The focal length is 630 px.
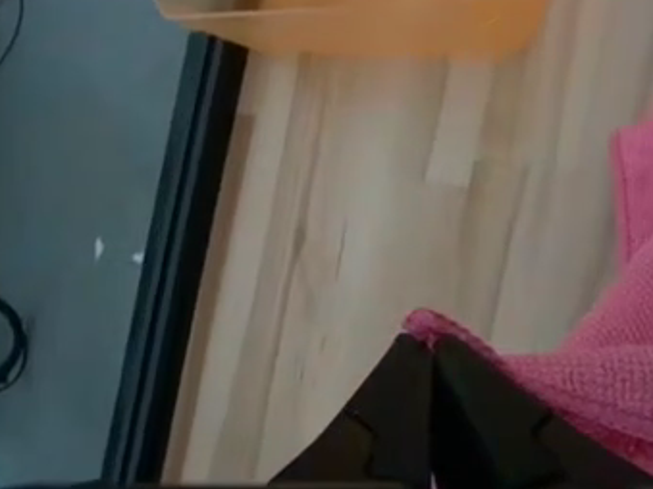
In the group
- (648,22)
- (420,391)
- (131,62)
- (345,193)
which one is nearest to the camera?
(420,391)

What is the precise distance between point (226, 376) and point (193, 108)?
145 mm

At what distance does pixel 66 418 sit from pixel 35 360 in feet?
0.71

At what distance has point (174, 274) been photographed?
13.54 inches

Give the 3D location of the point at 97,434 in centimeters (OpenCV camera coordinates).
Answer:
(-60.5, 50.5, 169.4)

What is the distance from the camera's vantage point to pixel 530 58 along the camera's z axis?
10.37 inches

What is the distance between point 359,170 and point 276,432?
5.40 inches

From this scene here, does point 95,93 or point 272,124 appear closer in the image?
point 272,124

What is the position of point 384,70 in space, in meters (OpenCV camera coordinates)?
(0.029, -0.085, 0.305)

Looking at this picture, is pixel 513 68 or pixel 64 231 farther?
pixel 64 231

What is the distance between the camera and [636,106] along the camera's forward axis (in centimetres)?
23.7

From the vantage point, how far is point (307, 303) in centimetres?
31.3

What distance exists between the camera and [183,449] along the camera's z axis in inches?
13.64

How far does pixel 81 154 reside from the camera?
1.87 m

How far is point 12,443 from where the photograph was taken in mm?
1896

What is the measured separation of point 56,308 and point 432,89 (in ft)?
5.83

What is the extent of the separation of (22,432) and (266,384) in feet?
6.02

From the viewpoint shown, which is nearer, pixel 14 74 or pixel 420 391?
pixel 420 391

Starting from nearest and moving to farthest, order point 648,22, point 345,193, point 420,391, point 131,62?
point 420,391 → point 648,22 → point 345,193 → point 131,62

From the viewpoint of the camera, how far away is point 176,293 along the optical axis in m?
0.34

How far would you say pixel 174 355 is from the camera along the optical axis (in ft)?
1.15

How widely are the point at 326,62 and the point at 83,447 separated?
166.5cm

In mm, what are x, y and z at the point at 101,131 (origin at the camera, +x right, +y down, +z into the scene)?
(-634, -318, 1834)
